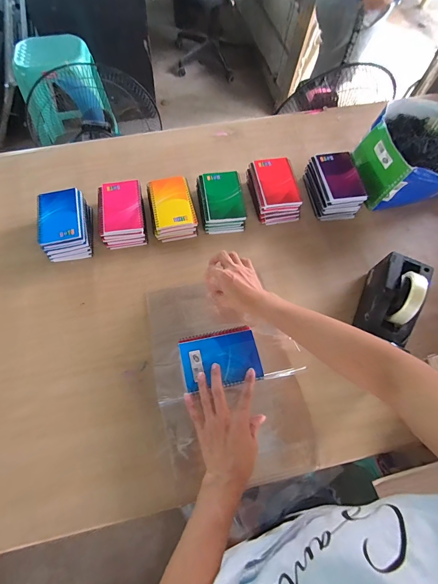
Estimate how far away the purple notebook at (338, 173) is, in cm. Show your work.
Endpoints: (332, 153), (351, 198)
True size ≈ 10.7 cm
Size in the image = √((351 - 332)² + (198 - 153)²) = 49 px
Focal length ≈ 310 px
Depth = focal length × true size / size in the image = 310 × 10.7 / 49 = 67.7 cm
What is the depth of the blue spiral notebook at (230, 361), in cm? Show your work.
Endpoints: (181, 368), (258, 350)
True size ≈ 13.4 cm
Size in the image = √((258 - 181)² + (368 - 350)²) = 79 px
Depth = focal length × true size / size in the image = 310 × 13.4 / 79 = 52.6 cm
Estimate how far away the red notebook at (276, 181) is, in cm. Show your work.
Endpoints: (252, 163), (299, 205)
True size ≈ 14.6 cm
Size in the image = √((299 - 252)² + (205 - 163)²) = 63 px
Depth = focal length × true size / size in the image = 310 × 14.6 / 63 = 71.8 cm
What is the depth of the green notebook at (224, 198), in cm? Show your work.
Endpoints: (221, 172), (221, 220)
True size ≈ 11.1 cm
Size in the image = 220 - 172 = 48 px
Depth = focal length × true size / size in the image = 310 × 11.1 / 48 = 71.7 cm
